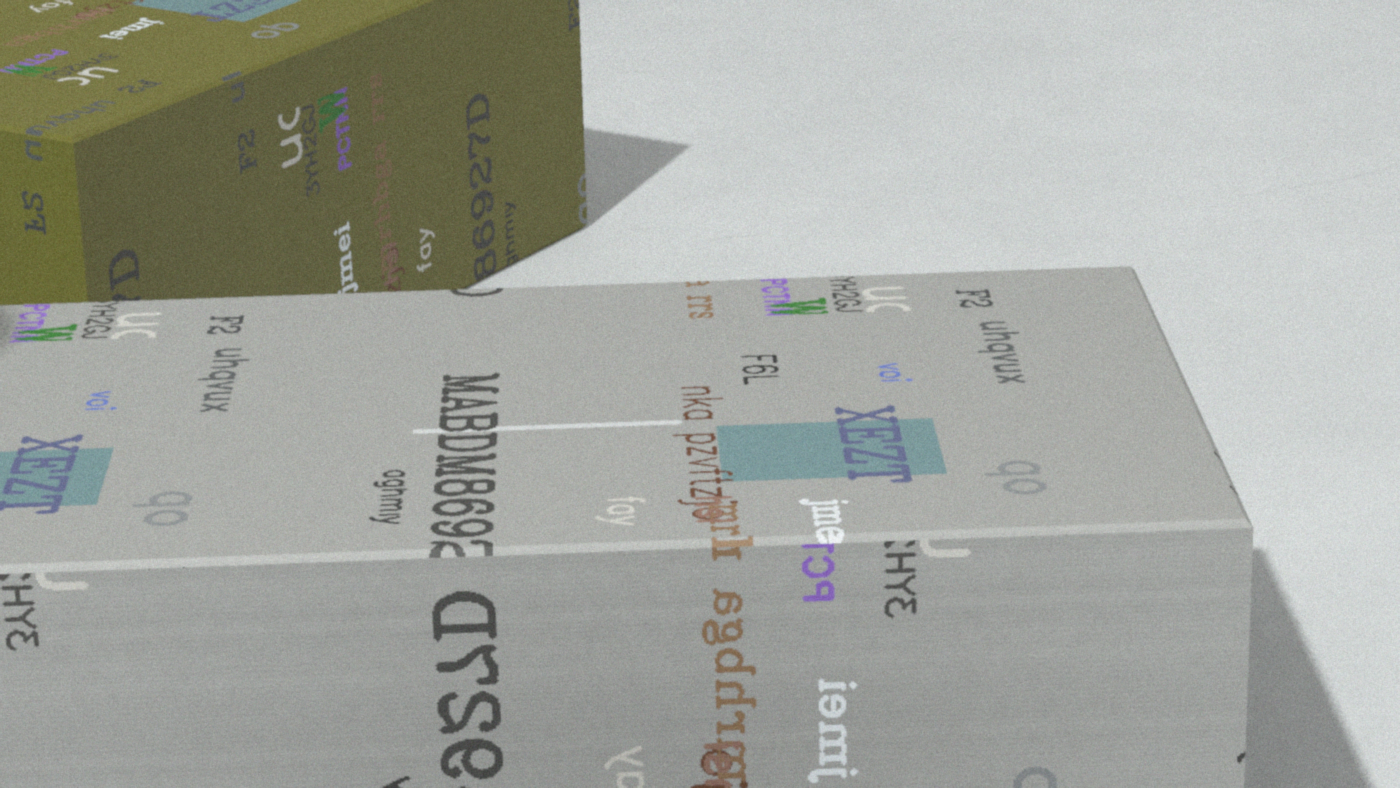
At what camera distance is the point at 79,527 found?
1.335 feet

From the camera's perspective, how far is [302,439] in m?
0.430

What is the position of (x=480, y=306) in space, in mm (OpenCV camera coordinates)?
(-29, -12, 473)

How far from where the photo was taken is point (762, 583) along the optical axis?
40.1 cm

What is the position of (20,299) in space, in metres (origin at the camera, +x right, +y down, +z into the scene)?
(-0.112, -0.016, 0.586)

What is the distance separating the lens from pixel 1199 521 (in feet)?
1.316

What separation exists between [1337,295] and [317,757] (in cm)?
30.4

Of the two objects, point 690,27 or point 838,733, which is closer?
point 838,733

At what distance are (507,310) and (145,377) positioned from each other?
0.164 feet

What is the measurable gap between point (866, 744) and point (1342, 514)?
175 millimetres

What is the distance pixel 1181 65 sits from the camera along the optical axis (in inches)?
31.50

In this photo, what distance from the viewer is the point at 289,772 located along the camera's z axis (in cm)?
40.7

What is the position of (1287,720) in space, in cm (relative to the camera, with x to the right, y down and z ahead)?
(8.2, 4.6, 49.6)

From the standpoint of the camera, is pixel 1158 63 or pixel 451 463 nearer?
pixel 451 463

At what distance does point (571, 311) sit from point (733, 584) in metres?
0.079

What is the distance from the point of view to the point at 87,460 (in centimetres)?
42.6

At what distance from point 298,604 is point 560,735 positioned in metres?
0.034

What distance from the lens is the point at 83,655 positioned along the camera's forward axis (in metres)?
0.401

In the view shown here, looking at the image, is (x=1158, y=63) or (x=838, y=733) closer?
(x=838, y=733)

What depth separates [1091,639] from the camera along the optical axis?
0.405 meters

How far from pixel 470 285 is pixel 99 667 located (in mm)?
277
